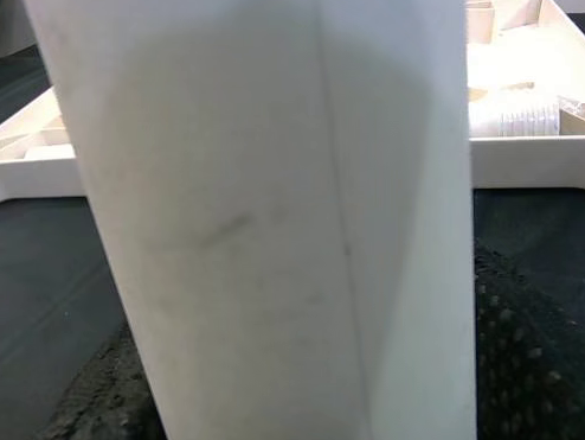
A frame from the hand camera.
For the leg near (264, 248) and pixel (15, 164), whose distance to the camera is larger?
pixel (15, 164)
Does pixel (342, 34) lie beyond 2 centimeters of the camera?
yes
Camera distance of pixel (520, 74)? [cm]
roughly 37.1 centimeters
